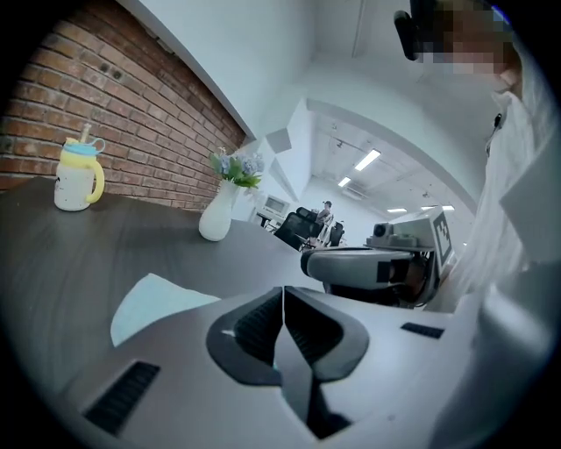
Give the range difference of the spot at pixel (304, 201) relative to the spot at pixel (316, 142).
A) 3.2 feet
B) 16.4 feet
C) 5.5 feet
D) 9.5 feet
C) 5.5 feet
Give the range difference of the spot at pixel (333, 147) relative to the spot at pixel (240, 144).
A) 60.1 feet
B) 14.7 feet
C) 7.3 feet
D) 29.8 feet
C) 7.3 feet
Give the range difference of the spot at pixel (244, 209) relative to the spot at pixel (195, 195).
A) 1.6 feet
B) 3.1 feet
A) 1.6 feet
